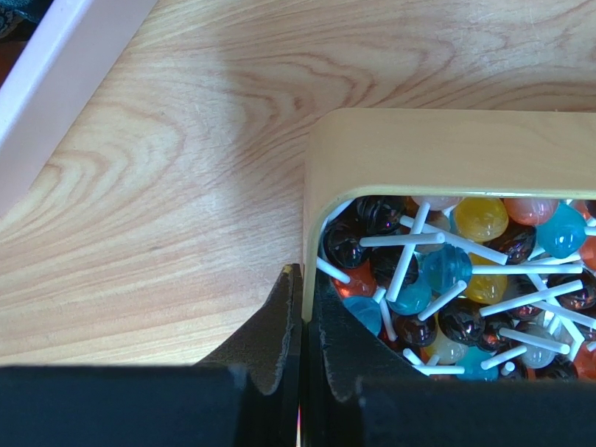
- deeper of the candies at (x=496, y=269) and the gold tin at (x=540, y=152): The candies.
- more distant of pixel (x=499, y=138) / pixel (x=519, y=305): Pixel (x=519, y=305).
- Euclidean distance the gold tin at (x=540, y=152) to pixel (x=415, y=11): 69 millimetres.
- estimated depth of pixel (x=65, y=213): 189 millimetres.
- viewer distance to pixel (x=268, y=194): 185 millimetres.
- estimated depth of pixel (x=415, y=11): 158 millimetres.
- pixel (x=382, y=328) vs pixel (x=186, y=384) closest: Pixel (x=186, y=384).
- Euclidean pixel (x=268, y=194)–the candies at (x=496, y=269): 86 millimetres.
